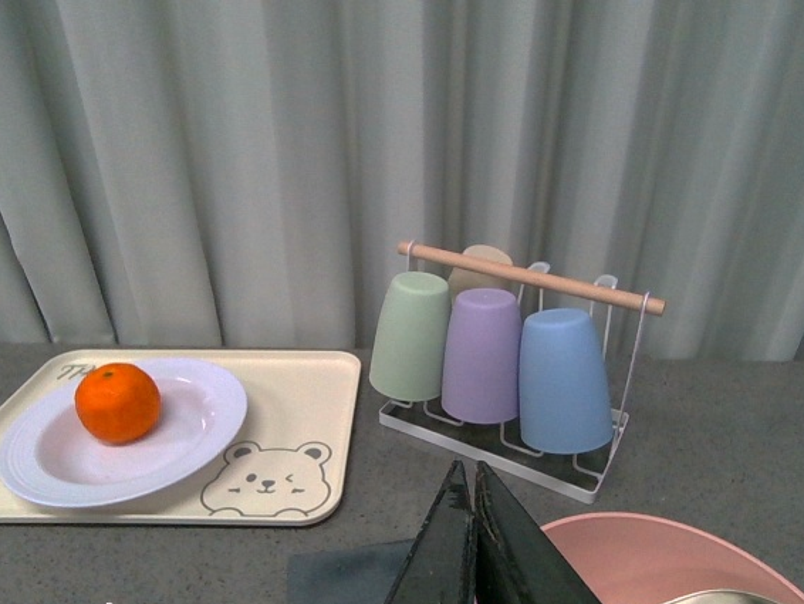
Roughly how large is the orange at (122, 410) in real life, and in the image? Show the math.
True span ~ 7.9 cm
Edges: (100, 367), (136, 438)
Span in the image = sqrt((136 - 100)**2 + (438 - 367)**2) = 80 px
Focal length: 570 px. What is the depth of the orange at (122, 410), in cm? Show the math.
Distance = focal length * true span / span in the image = 570 * 7.9 / 80 = 56.3 cm
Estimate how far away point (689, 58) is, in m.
0.59
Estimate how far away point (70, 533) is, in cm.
47.2
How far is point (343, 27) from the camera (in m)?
0.57
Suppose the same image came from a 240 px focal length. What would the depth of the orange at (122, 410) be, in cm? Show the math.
Distance = focal length * true span / span in the image = 240 * 7.9 / 80 = 23.7 cm
